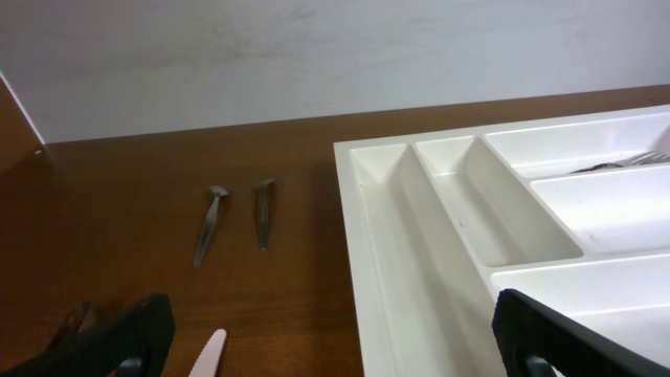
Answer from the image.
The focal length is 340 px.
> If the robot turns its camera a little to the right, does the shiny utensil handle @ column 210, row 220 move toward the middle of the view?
no
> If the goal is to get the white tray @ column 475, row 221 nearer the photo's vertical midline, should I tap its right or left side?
right
